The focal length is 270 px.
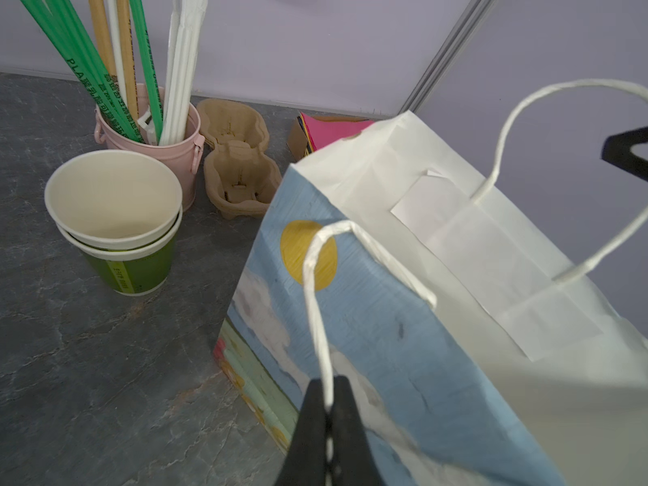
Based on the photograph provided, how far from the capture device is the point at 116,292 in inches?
11.53

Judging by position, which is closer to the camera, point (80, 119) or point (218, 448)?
point (218, 448)

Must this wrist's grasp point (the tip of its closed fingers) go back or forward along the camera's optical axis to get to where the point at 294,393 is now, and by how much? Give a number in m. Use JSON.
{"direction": "forward", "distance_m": 0.092}

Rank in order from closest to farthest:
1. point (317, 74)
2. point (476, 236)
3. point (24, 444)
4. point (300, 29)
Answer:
point (476, 236), point (24, 444), point (300, 29), point (317, 74)

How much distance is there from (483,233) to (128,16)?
36.5 centimetres

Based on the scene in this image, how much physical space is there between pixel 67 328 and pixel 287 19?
0.55 metres

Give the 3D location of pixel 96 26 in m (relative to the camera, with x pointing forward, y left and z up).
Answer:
(0.248, 0.210, 0.187)

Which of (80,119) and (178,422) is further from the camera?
(80,119)

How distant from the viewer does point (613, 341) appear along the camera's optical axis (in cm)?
16.4

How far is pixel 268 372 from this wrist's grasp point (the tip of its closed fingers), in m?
0.12

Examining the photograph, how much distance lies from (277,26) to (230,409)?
58.2 cm

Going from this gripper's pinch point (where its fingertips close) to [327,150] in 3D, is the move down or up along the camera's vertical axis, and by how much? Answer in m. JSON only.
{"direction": "up", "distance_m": 0.093}

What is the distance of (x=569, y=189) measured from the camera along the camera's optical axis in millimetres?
560

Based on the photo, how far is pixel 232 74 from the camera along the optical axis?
1.764 feet

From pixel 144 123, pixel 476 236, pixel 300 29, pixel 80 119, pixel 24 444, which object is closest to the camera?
pixel 476 236

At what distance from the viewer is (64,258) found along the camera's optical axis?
289mm

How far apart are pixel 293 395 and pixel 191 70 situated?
323 mm

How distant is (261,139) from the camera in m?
0.44

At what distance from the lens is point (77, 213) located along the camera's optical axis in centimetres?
21.8

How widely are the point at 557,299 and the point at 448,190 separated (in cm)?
8.6

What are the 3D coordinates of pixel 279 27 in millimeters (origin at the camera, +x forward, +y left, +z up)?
(506, 84, 378)

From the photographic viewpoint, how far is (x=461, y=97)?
70.4cm

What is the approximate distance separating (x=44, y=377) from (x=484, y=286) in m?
0.36

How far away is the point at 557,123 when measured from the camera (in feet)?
1.84

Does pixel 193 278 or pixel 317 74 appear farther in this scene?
pixel 317 74

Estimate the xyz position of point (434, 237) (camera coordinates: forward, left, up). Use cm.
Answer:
(18.9, -7.6, 0.4)

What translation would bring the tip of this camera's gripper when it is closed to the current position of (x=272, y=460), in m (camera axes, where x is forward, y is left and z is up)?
(0.180, 0.050, -0.153)
